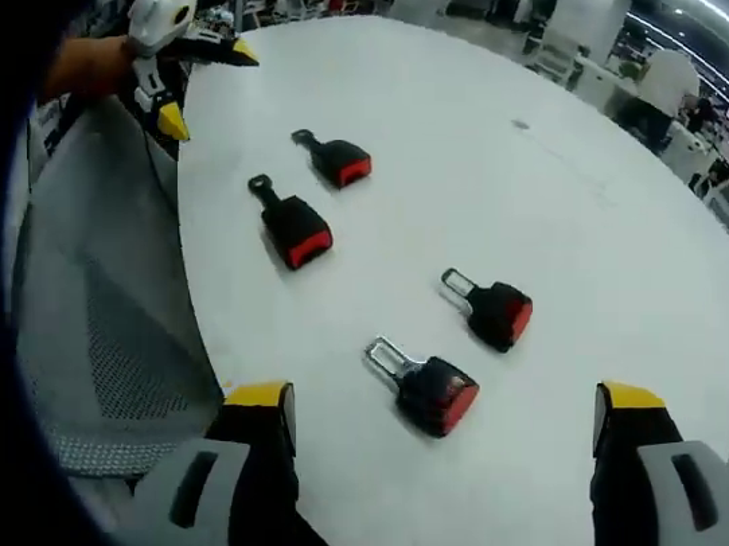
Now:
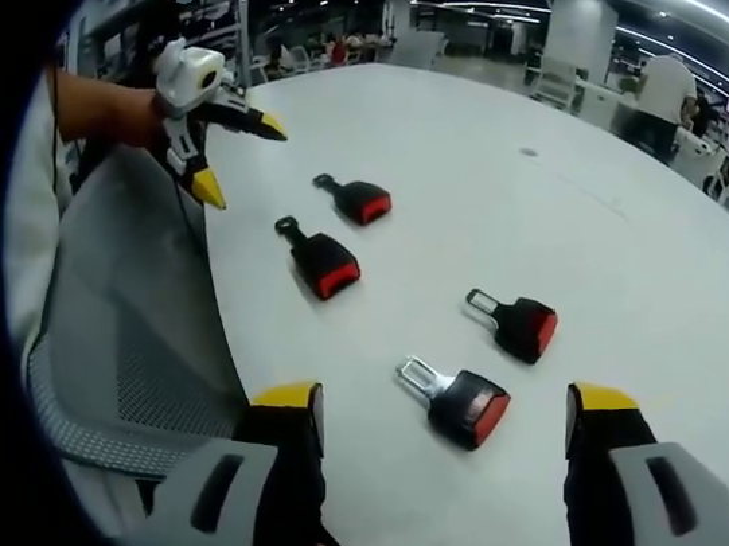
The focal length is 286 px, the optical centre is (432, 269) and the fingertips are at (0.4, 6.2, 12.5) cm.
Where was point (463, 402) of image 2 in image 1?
[433, 390]
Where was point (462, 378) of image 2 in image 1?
[432, 365]
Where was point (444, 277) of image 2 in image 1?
[419, 254]
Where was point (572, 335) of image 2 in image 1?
[544, 324]
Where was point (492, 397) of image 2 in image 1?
[463, 386]
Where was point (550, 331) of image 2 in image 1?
[525, 320]
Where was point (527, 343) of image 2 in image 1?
[501, 331]
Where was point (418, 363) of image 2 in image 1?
[388, 345]
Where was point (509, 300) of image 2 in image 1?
[485, 283]
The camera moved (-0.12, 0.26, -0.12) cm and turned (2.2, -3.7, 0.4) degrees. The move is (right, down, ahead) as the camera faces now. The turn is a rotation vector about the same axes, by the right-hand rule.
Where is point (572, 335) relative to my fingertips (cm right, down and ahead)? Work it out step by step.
In image 1: (544, 324)
Lens distortion: too large to triangulate
Depth ≈ 27.7 cm
Right of the camera ≈ 15.1 cm
Down from the camera ≈ 7.1 cm
From the fingertips = (right, down, depth) − fingertips = (15.1, 7.1, 27.7) − (0.4, 6.2, 12.5) = (14.7, 0.9, 15.2) cm
If I closed now, would that point be between the fingertips? no
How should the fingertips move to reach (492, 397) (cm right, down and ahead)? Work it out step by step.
In image 1: (463, 386)
Lens distortion: small
Corrected for the turn = (463, 386) rotated by (-2.2, 3.7, -0.4) degrees = (483, 400)
Parallax in x = 483 − 492 = -9 px, too small to triangulate
Depth ≈ 19.6 cm
Right of the camera ≈ 4.5 cm
Down from the camera ≈ 9.6 cm
From the fingertips = (right, down, depth) − fingertips = (4.5, 9.6, 19.6) − (0.4, 6.2, 12.5) = (4.1, 3.4, 7.1) cm
If I closed now, would that point be between the fingertips? no
